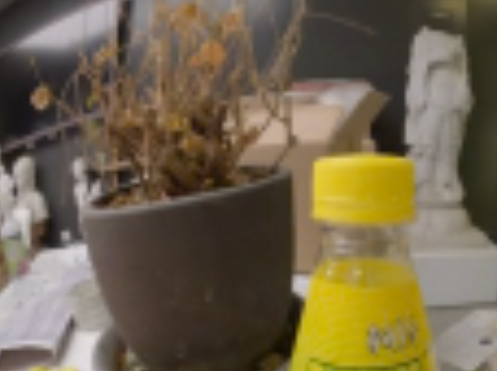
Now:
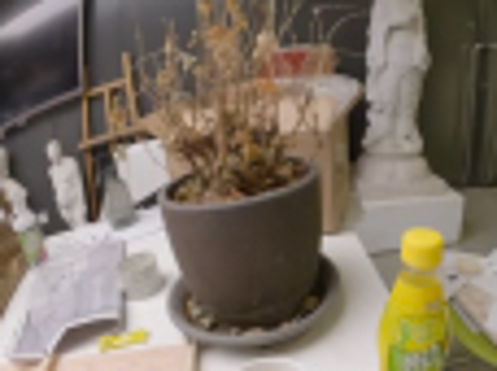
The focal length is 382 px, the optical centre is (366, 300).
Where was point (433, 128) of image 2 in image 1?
[477, 180]
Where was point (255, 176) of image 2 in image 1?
[191, 177]
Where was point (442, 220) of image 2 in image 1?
[481, 277]
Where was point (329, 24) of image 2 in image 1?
[369, 61]
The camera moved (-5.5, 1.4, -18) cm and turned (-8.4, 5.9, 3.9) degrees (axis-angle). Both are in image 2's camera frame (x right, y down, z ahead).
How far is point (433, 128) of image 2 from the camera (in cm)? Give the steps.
Match in image 1: (477, 180)
Lens distortion: too large to triangulate
Depth by eye ≈ 288.4 cm
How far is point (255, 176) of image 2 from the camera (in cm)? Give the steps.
Match in image 1: (191, 177)
Lens distortion: too large to triangulate
Depth by eye ≈ 44.1 cm
